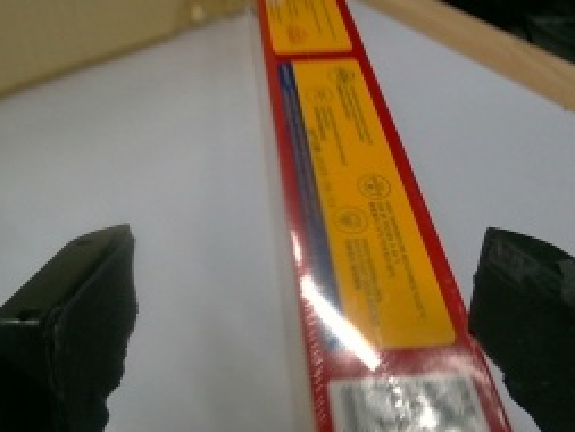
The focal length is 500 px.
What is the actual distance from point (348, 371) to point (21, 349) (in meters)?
0.099

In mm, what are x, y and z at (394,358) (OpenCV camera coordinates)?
(31, 41, 144)

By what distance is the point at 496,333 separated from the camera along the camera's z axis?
0.295ft

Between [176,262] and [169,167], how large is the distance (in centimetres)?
6.5

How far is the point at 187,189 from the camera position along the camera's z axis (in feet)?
0.846

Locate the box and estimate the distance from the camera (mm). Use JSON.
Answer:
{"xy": [362, 260], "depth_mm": 167}

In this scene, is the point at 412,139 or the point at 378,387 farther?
the point at 412,139

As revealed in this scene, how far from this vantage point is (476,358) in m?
0.146

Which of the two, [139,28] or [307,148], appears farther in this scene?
[139,28]

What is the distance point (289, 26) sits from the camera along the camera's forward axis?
0.885 ft

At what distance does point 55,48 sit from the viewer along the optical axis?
29.9 centimetres

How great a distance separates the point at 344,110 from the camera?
221 mm

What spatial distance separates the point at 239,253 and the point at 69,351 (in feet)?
0.550

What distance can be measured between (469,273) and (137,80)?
23.0cm

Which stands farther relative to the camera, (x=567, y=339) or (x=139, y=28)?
(x=139, y=28)

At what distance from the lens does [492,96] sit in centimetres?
33.9

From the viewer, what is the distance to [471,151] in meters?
0.300

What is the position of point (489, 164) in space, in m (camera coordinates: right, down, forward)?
(0.115, -0.029, 0.293)
